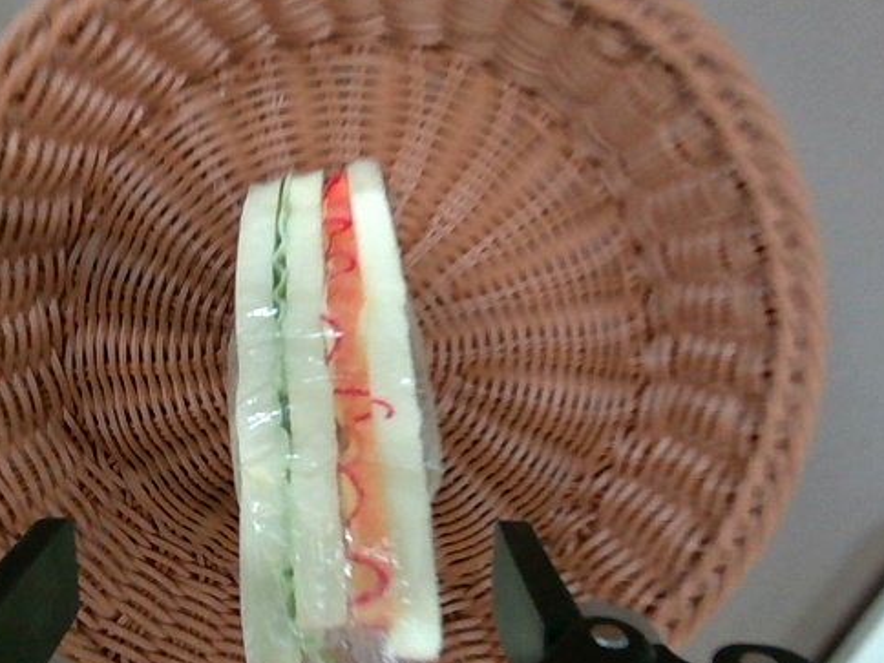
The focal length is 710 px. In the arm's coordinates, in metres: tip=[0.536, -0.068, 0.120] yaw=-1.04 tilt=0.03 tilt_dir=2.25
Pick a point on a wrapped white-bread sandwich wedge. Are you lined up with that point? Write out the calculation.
Wrapped white-bread sandwich wedge: at (335, 463)
Going straight down, the gripper lands at: (293, 514)
Error right in the image: about 0.010 m
Error up in the image: about 0.011 m
Image right, in the arm's axes = (cos(yaw), sin(yaw)) = (cos(-1.04), sin(-1.04)) = (0.506, -0.862)
Image up, in the arm's axes = (-sin(yaw), cos(yaw)) = (0.862, 0.506)
Move = error right * image right + error up * image up = 0.010 * (0.506, -0.862) + 0.011 * (0.862, 0.506) = (0.015, -0.003) m
Target = tip + move = (0.536, -0.068) + (0.015, -0.003) = (0.551, -0.071) m
Distance to move = sqrt(0.015^2 + (-0.003)^2) = 0.015 m
Lined up (within 0.02 m)? 0.015 < 0.02, so yes
